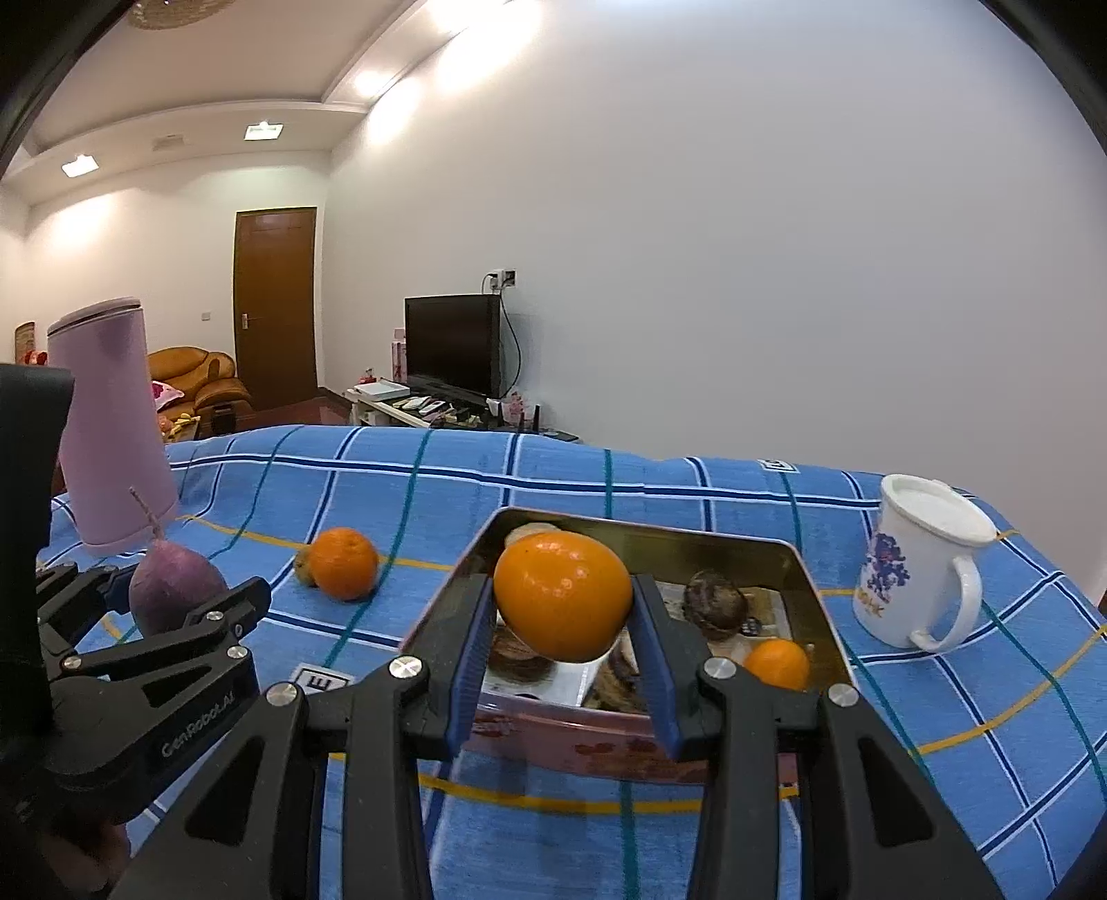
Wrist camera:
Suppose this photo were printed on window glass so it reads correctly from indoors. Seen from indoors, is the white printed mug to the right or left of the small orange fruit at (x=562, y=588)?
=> right
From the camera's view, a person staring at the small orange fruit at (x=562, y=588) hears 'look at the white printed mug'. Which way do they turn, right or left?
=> right
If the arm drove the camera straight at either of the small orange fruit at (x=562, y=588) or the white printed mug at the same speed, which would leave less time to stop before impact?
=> the small orange fruit
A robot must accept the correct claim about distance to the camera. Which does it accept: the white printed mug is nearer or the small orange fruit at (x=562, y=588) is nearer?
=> the small orange fruit is nearer
